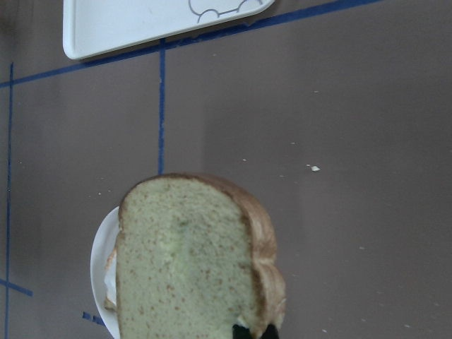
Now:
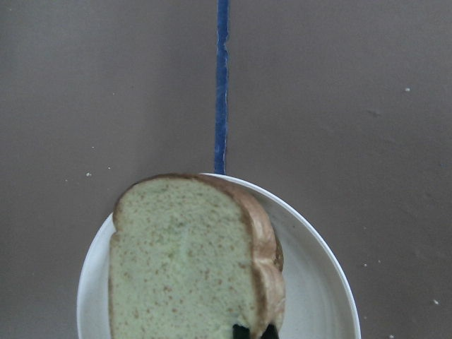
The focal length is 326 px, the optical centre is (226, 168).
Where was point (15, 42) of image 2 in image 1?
[62, 111]
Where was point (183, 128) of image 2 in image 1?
[142, 171]
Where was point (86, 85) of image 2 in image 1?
[97, 141]
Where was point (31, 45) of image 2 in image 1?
[70, 114]
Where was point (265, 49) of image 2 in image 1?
[180, 128]
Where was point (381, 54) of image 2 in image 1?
[233, 137]
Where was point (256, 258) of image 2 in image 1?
moved
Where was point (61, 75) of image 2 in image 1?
[85, 133]
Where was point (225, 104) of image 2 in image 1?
[162, 159]
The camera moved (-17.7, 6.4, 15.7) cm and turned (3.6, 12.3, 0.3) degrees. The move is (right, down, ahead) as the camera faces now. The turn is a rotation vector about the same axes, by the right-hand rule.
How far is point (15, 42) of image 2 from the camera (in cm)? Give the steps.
Same point in image 1: (62, 111)
Lens distortion: small
Corrected for the turn = (62, 111) rotated by (-3.6, -12.3, -0.3) degrees = (-36, 126)
Shift in y = 126 - 42 = 84 px
Pixels from centre = 126 - 168 = -42 px
Depth = (focal length * move down - pixels from centre * move ahead) / shift = (326 * 6.4 - (-42) * 15.7) / 84 = (2086.4 - (-659.4)) / 84 = 2745.8 / 84 = 32.7 cm
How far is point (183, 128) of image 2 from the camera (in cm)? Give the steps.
Same point in image 1: (142, 171)
Lens distortion: small
Corrected for the turn = (142, 171) rotated by (-3.6, -12.3, -0.3) degrees = (61, 193)
Shift in x = 61 - 183 = -122 px
Pixels from centre = 61 - 226 = -165 px
Depth = (focal length * move right - pixels from centre * move ahead) / shift = (326 * (-17.7) - (-165) * 15.7) / (-122) = (-5770.2 - (-2590.5)) / (-122) = -3179.7 / (-122) = 26.1 cm
